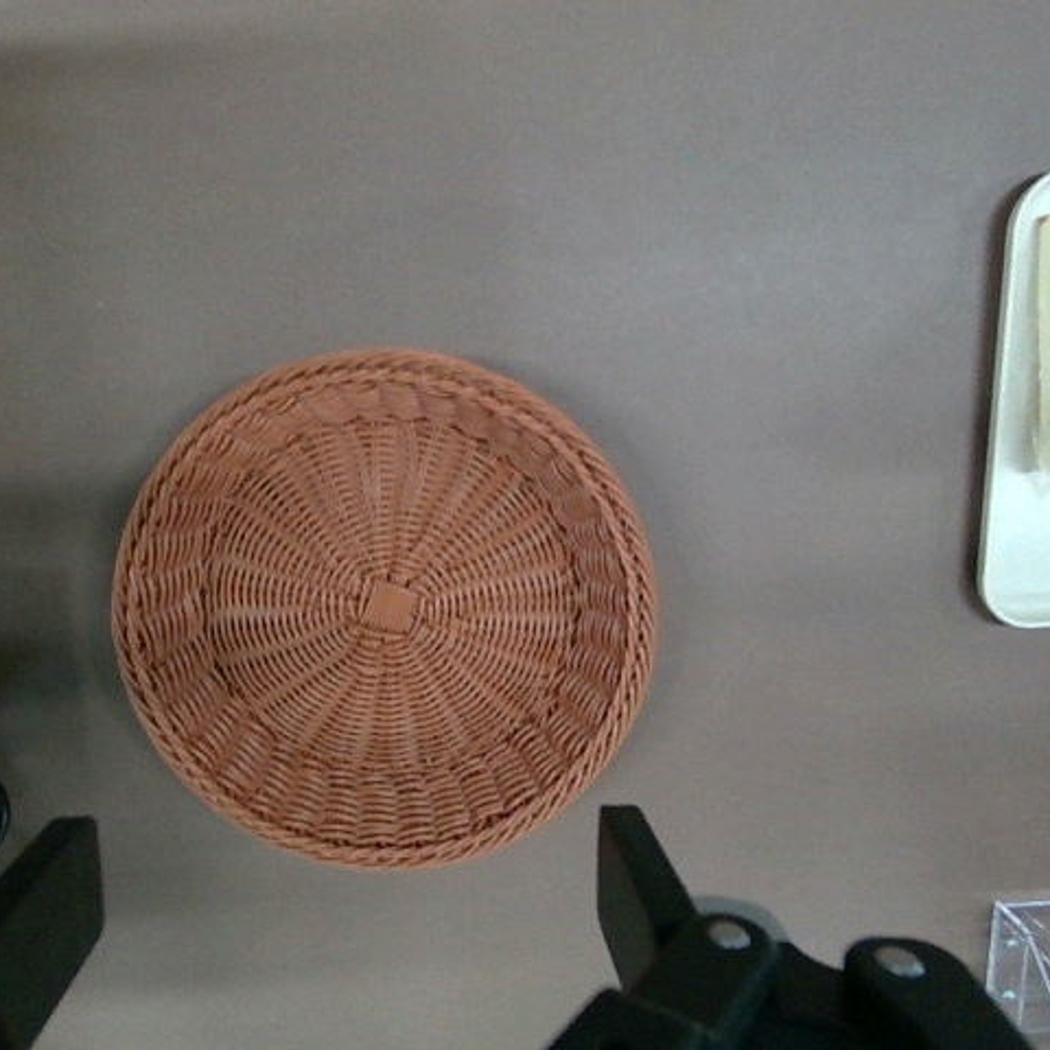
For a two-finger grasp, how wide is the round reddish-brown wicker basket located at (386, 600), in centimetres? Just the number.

28.9

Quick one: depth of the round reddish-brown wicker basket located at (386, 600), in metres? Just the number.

0.499

